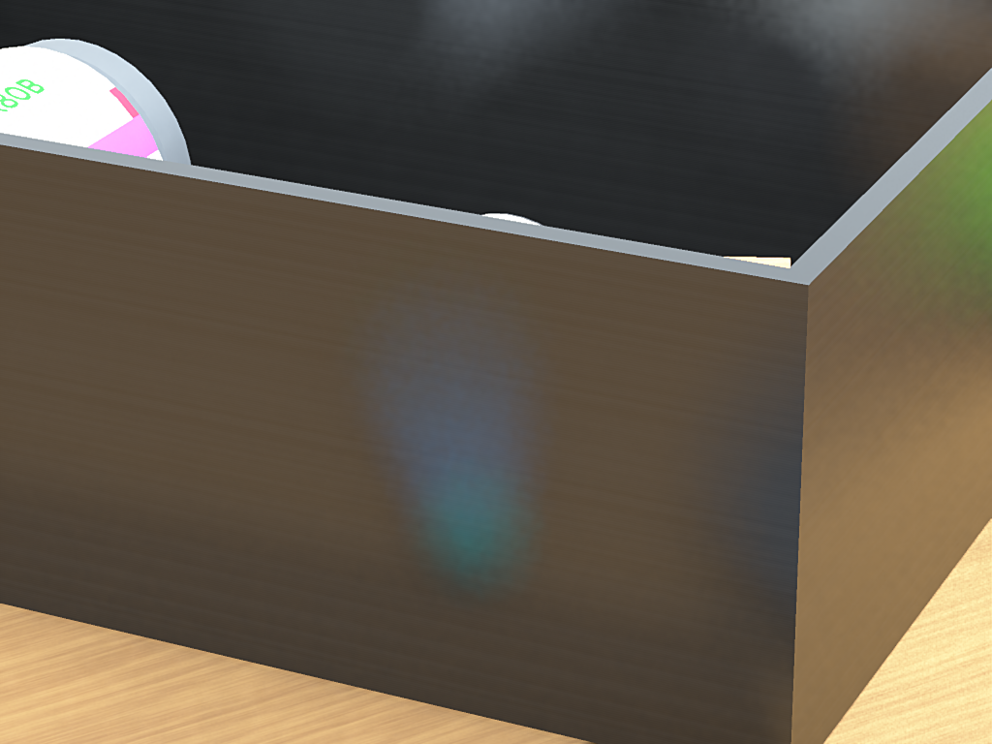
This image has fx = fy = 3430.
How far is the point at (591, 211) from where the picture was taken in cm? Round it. 101 centimetres
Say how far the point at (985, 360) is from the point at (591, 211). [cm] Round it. 20 centimetres
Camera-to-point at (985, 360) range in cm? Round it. 84 centimetres
